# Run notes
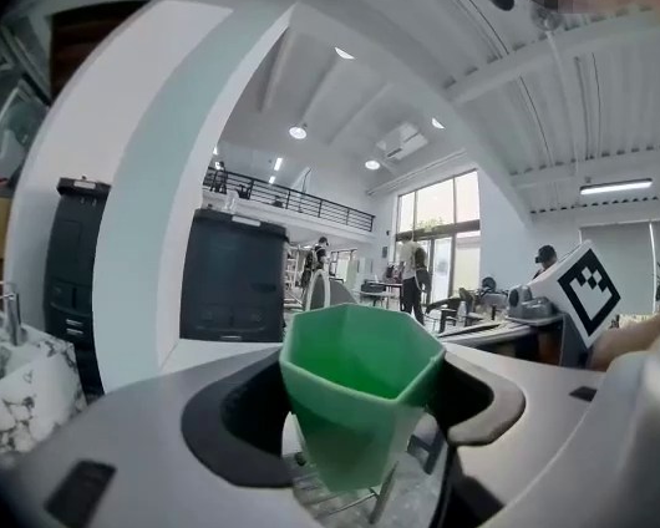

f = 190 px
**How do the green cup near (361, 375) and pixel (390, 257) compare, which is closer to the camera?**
The green cup near (361, 375), it seems.

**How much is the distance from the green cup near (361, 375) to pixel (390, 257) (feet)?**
Straight line: 22.4 feet.

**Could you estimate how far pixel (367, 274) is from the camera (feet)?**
Pixel (367, 274) sits about 23.2 feet away.

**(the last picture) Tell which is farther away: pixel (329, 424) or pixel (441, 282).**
I'd go with pixel (441, 282).

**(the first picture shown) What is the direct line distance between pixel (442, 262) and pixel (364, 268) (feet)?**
The distance is about 9.9 feet.

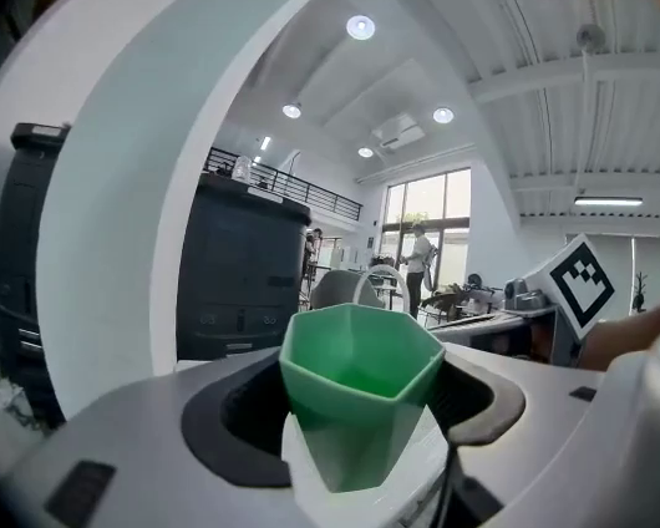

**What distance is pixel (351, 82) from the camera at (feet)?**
I'd say 10.9 feet.

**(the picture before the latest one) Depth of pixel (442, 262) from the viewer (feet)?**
Depth: 16.1 feet.

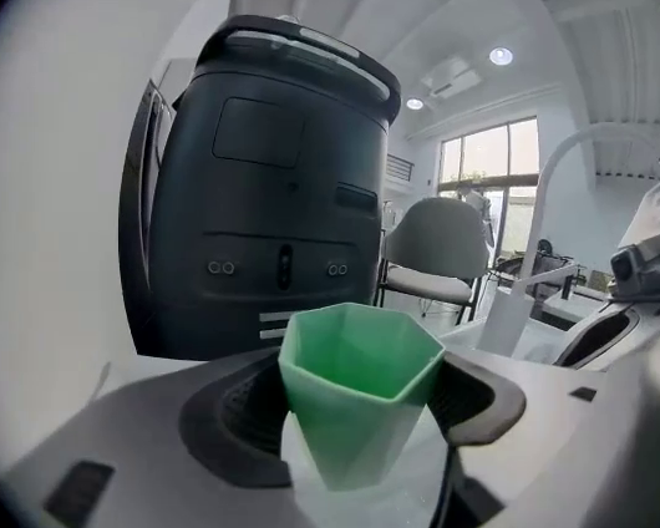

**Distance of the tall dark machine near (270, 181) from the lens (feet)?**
The tall dark machine near (270, 181) sits about 1.0 feet away.

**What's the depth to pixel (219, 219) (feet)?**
It's about 1.0 feet away.

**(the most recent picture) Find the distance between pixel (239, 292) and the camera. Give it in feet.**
Around 1.1 feet.

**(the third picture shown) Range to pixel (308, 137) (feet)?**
That's 1.1 feet.

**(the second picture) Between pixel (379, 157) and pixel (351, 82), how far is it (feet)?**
About 9.5 feet apart.

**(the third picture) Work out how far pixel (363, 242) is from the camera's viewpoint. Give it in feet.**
1.4 feet, roughly.

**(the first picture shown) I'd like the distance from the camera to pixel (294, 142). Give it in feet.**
About 17.7 feet from the camera.

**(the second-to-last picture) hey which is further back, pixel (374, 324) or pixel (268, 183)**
Pixel (268, 183), I'd say.

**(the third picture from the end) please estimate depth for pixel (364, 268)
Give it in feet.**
That's 23.5 feet.

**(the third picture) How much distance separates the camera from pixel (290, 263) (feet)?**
1.2 feet from the camera.

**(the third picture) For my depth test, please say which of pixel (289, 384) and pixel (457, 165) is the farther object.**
It's pixel (457, 165).

